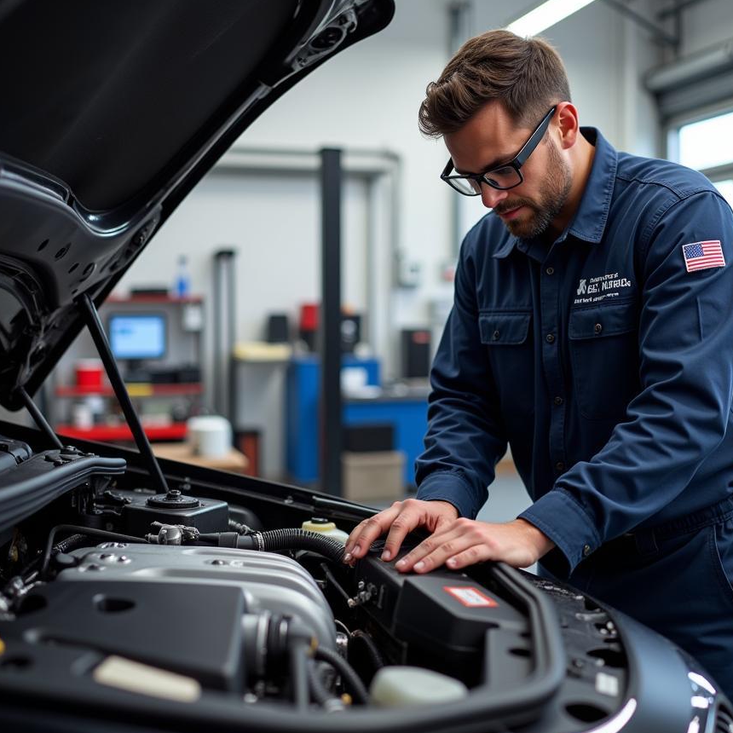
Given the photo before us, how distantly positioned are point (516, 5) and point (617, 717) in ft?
24.2

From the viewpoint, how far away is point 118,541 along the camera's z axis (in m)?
1.23

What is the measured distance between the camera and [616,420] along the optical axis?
1356 millimetres

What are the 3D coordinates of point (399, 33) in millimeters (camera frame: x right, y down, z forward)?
(277, -2804, 6822)

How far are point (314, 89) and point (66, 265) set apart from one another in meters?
5.78

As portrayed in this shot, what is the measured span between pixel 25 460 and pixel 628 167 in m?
1.11

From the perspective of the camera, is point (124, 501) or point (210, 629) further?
point (124, 501)

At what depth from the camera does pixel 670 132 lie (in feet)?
23.7

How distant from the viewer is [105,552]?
1085mm

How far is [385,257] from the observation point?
275 inches

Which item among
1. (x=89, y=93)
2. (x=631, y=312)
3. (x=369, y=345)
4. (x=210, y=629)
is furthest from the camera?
(x=369, y=345)

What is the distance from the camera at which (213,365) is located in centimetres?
655

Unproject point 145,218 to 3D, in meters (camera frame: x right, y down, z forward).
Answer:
(-0.39, -0.26, 1.44)

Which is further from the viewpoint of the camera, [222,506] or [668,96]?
[668,96]

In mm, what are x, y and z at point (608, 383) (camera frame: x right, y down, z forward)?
(409, 28, 1356)

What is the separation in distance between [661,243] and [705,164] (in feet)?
20.5

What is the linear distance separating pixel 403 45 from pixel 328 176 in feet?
10.9

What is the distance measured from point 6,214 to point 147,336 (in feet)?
15.8

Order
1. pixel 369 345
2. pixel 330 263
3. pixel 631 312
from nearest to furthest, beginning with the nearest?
pixel 631 312 → pixel 330 263 → pixel 369 345

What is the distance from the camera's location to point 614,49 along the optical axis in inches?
289

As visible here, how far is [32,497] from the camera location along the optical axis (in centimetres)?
100

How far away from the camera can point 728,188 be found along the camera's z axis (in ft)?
21.4

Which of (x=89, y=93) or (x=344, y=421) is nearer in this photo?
(x=89, y=93)
